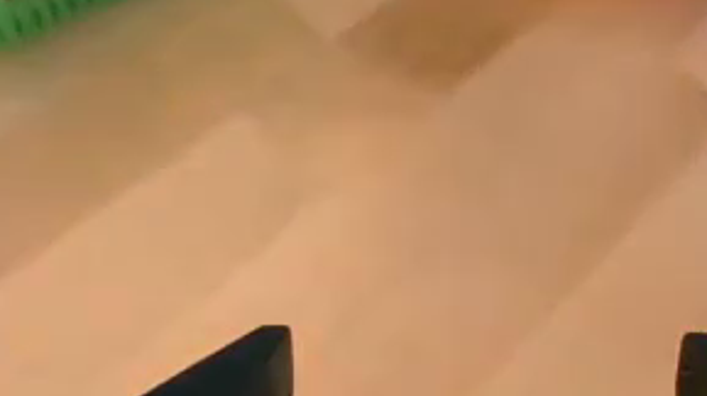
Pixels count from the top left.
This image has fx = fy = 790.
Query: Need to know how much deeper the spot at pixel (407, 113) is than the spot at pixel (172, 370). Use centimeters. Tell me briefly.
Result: Approximately 5.5 cm.
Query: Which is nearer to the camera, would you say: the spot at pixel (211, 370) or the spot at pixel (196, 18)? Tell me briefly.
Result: It looks like the spot at pixel (211, 370) is nearer.
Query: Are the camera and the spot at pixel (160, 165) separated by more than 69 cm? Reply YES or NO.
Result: NO
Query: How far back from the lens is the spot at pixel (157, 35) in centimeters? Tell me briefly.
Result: 32.0 cm or so.
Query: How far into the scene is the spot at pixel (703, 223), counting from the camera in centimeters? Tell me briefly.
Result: Estimated at 32.5 cm.
